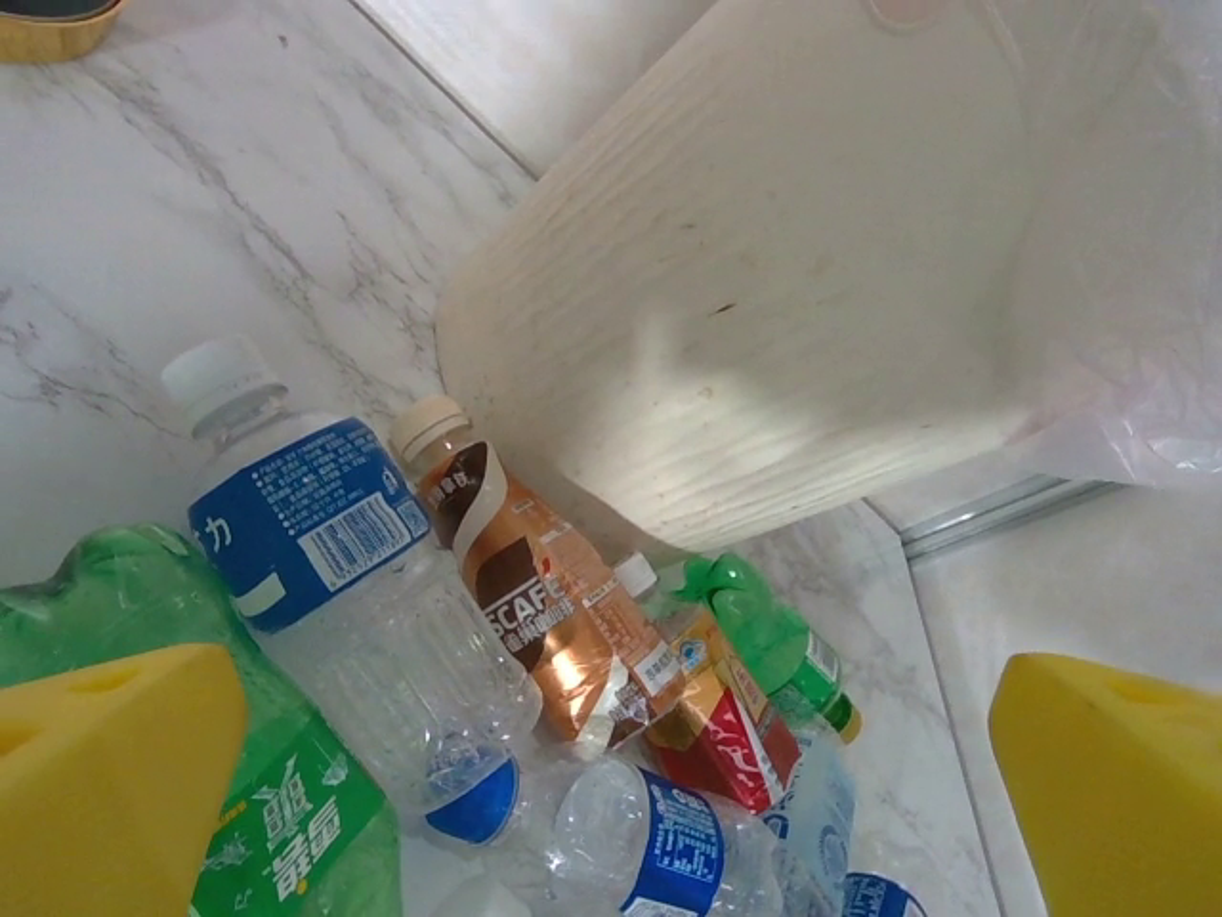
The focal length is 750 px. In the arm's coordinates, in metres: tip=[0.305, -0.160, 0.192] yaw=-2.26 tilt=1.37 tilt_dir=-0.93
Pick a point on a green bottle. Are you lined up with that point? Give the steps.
Green bottle: pixel (287, 831)
Where the gripper would land if lowered straight down: (62, 889)
Offset right in the image ≈ 0.023 m
Offset up in the image ≈ 0.008 m
Image right, in the arm's axes = (cos(yaw), sin(yaw)) = (cos(-2.26), sin(-2.26)) = (-0.636, -0.772)
Image up, in the arm's axes = (-sin(yaw), cos(yaw)) = (0.772, -0.636)
Move = offset right × image right + offset up × image up = 0.023 × (-0.636, -0.772) + 0.008 × (0.772, -0.636) = (-0.008, -0.023) m
New position = tip + move = (0.305, -0.160) + (-0.008, -0.023) = (0.297, -0.183) m
Distance to move = √((-0.008)² + (-0.023)²) = 0.024 m
Lined up (within 0.02 m)? 0.024 ≥ 0.02, so no
